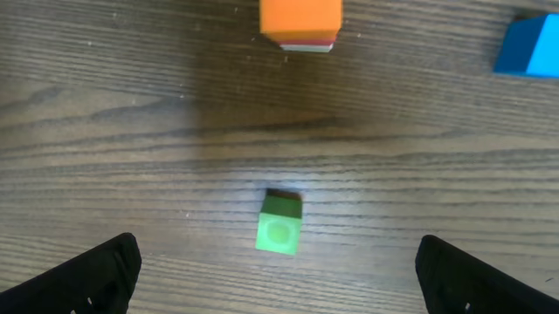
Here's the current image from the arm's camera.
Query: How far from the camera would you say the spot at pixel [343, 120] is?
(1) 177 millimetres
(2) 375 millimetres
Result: 1
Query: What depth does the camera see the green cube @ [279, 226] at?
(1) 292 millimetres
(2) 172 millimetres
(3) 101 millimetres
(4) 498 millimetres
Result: 2
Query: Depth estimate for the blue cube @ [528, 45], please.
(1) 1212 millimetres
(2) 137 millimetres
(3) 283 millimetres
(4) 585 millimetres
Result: 2
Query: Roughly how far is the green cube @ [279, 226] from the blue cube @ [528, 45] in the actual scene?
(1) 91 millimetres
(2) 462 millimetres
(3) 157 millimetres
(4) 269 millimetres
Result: 3
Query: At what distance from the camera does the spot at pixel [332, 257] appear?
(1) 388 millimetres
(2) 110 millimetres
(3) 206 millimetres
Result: 3
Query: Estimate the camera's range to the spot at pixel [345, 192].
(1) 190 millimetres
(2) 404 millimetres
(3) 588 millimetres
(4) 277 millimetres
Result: 1
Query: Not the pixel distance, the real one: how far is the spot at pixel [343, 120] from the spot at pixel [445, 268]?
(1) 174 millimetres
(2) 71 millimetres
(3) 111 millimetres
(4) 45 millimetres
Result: 3
